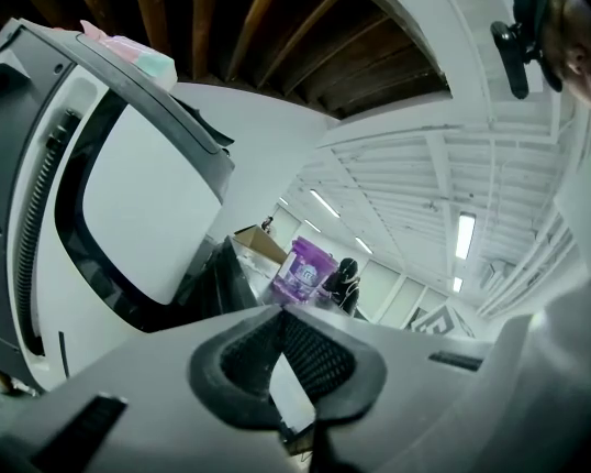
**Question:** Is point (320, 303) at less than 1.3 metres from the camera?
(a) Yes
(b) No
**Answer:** (a) Yes

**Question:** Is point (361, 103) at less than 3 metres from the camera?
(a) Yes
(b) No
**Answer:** (a) Yes

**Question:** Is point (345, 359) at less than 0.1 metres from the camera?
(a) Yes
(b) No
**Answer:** (a) Yes

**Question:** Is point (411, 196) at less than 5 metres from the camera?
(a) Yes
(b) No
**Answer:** (a) Yes

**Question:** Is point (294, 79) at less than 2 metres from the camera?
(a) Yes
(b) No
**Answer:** (a) Yes

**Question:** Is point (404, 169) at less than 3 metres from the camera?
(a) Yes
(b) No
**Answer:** (a) Yes

